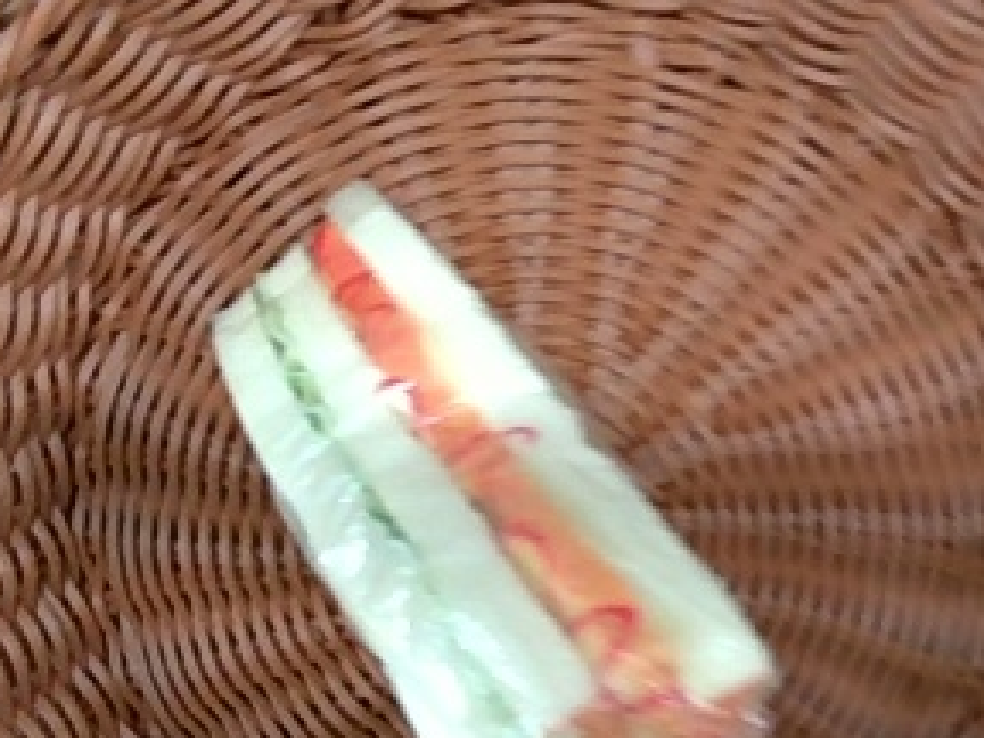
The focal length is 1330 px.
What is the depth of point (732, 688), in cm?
19.2
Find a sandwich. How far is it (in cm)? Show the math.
Location: (493, 538)
Opposite edges: (358, 627), (603, 452)
Size in the image = sqrt((603 - 358)**2 + (627 - 452)**2) = 301 px
Actual size ~ 4.9 cm
Depth = focal length * actual size / size in the image = 1330 * 4.9 / 301 = 21.7 cm
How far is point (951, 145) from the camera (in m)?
0.276
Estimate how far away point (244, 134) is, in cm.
28.9
